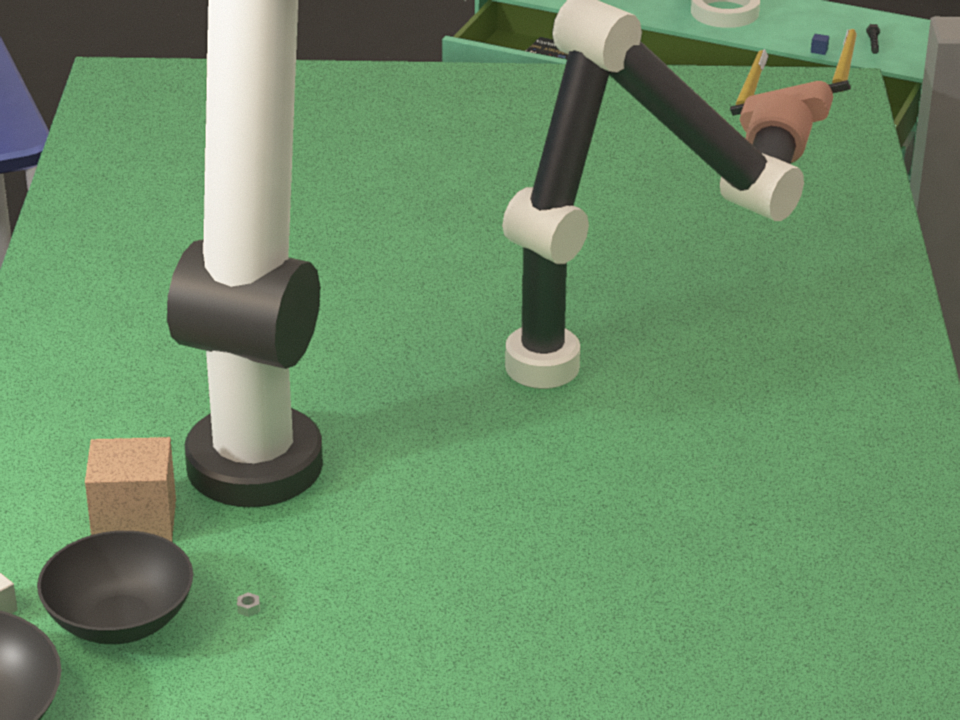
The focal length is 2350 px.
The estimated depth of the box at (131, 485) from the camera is 2.15 metres.
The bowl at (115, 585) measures 0.13 metres across.
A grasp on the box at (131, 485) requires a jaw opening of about 0.08 metres.
